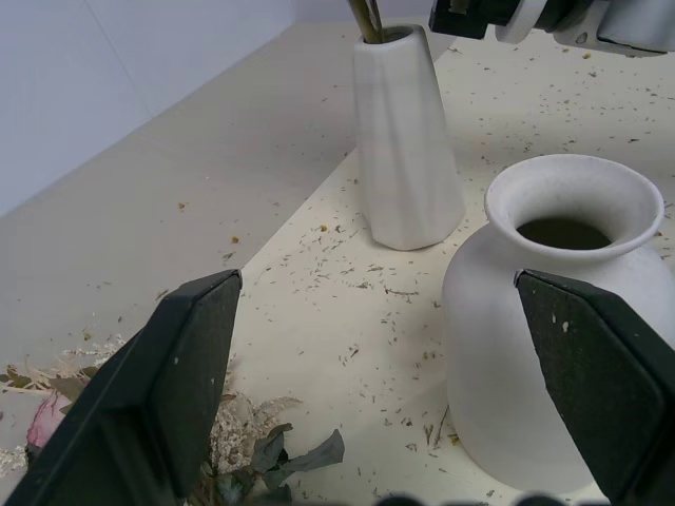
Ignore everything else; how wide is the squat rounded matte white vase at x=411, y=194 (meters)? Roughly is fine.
0.06 meters.
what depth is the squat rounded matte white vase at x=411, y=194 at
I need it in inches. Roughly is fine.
11 inches.
